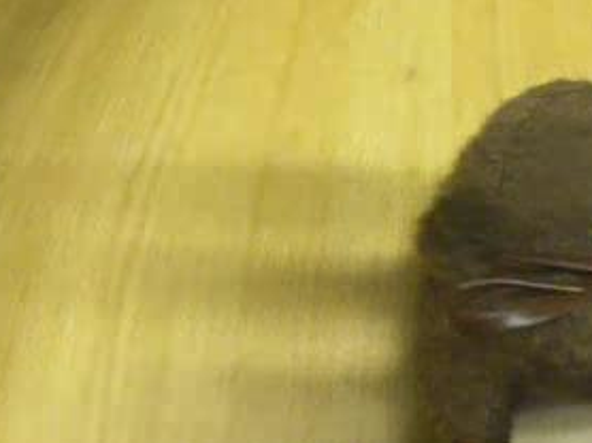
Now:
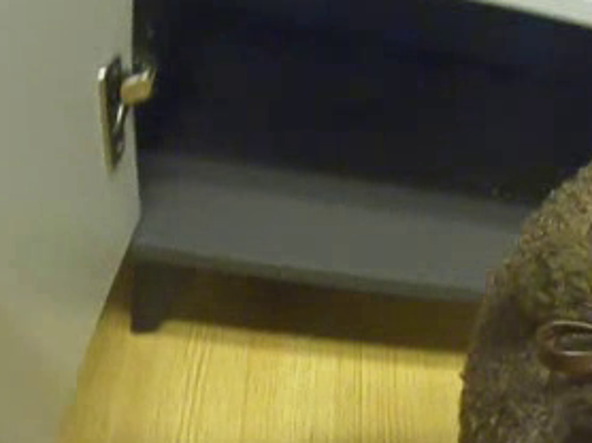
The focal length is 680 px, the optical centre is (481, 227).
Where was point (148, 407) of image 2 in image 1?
[134, 38]
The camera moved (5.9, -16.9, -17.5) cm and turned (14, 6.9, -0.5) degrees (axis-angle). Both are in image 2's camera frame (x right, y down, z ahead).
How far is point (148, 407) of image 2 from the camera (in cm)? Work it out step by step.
Match in image 1: (134, 38)
Lens distortion: too large to triangulate
Depth by eye ≈ 40.9 cm
